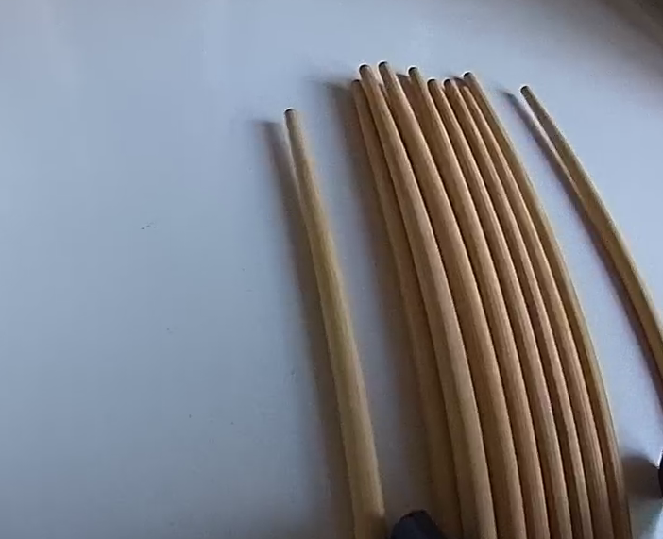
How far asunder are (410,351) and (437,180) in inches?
2.20

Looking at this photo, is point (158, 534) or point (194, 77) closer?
point (158, 534)

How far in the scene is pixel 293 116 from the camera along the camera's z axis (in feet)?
0.58

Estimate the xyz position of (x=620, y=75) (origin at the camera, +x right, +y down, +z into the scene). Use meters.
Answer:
(0.151, -0.100, 0.257)

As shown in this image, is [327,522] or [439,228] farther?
[439,228]

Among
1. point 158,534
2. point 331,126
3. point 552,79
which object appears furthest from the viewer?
point 552,79

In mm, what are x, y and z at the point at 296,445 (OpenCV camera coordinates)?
(-7, 39, 125)

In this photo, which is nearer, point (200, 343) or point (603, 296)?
point (200, 343)

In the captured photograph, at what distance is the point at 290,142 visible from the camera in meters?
0.17

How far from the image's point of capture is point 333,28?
21.8 centimetres

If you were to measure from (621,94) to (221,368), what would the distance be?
233 millimetres

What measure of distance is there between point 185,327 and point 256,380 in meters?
0.02

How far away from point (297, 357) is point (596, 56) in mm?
234

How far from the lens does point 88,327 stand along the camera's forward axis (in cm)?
12.9

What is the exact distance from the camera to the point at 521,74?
0.755ft

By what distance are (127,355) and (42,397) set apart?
0.90 inches

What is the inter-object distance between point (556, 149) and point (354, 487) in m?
0.15

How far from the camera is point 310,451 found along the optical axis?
12.5 centimetres

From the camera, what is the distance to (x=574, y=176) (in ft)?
0.65

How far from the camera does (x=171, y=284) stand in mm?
141

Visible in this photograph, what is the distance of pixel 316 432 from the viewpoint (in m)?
0.13

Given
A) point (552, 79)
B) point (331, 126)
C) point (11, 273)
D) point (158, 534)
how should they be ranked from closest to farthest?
point (158, 534) < point (11, 273) < point (331, 126) < point (552, 79)

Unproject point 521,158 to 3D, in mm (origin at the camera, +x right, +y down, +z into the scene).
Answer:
(69, -41, 197)
